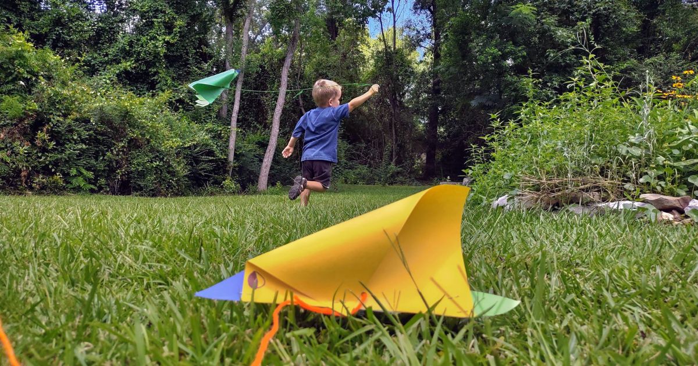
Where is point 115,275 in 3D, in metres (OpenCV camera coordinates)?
(-0.73, 0.29, 1.23)

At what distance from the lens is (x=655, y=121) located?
9.45 feet

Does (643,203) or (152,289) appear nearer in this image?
(152,289)

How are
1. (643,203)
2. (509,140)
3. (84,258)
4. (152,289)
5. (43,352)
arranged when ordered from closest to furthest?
(43,352), (152,289), (84,258), (643,203), (509,140)

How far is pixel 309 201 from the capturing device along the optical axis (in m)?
5.42

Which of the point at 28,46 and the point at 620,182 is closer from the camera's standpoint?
the point at 620,182

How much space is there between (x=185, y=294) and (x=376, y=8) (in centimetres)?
1735

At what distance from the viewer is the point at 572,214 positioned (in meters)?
2.80

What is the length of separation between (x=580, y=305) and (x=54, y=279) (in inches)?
57.2

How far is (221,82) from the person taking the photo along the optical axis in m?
4.34

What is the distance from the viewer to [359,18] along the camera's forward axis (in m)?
16.6

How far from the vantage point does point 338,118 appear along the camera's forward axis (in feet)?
14.2

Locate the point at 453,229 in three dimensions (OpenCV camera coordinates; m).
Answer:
(0.26, 0.11, 0.97)

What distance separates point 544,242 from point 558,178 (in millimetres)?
1626

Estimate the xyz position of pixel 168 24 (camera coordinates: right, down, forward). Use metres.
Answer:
(-5.17, -4.56, 11.30)

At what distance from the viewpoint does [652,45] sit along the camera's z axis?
49.5 feet

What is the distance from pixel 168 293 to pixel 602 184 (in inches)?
119

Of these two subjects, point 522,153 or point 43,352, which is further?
point 522,153

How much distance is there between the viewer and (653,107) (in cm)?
306

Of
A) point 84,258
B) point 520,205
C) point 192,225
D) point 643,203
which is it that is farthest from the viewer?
point 520,205

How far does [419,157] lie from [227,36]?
10880 mm

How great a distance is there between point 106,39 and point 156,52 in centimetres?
183

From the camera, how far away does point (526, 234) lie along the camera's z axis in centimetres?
194
